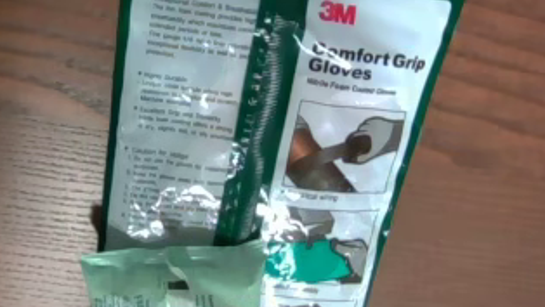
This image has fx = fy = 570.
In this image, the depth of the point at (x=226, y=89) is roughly 24 cm.
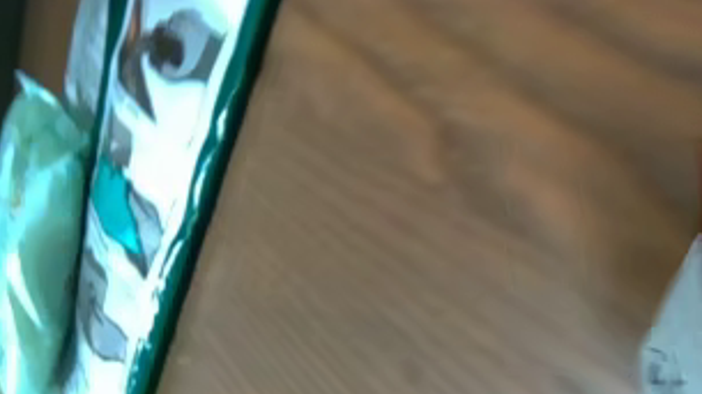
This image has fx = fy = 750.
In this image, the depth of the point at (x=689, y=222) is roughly 10 cm.
